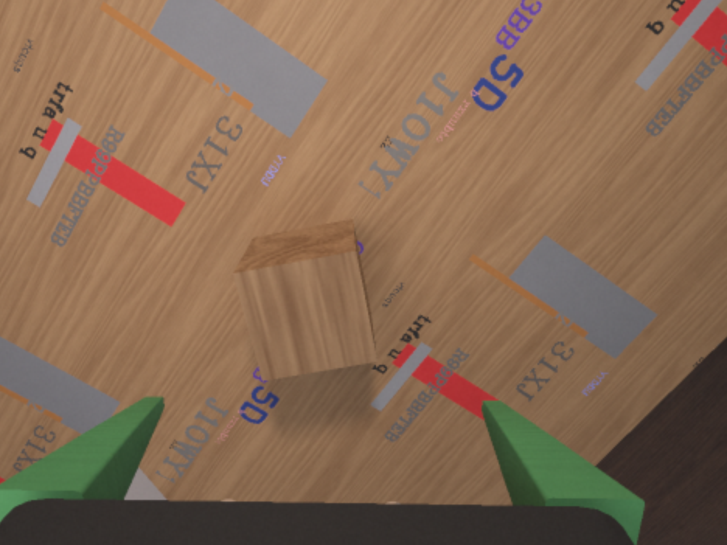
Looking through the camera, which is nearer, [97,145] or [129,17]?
[129,17]

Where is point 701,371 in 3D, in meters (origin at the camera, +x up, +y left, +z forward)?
(-0.263, -0.901, 1.447)

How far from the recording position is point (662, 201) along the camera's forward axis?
1.010 feet

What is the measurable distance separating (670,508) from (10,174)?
1.88 m

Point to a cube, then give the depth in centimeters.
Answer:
(306, 300), 25.4 centimeters

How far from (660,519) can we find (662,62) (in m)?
1.74

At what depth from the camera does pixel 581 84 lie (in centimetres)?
28.2

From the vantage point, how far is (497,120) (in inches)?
11.29

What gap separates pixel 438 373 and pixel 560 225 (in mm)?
120

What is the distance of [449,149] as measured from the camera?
29.1cm

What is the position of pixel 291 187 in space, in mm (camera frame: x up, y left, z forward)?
(50, 42, 295)

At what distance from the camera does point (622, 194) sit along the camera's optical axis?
0.30 metres

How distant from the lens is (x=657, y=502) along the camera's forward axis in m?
1.60

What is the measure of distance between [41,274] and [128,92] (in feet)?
0.42

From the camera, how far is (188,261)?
308mm

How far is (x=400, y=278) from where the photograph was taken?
12.51 inches

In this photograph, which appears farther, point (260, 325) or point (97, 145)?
point (97, 145)
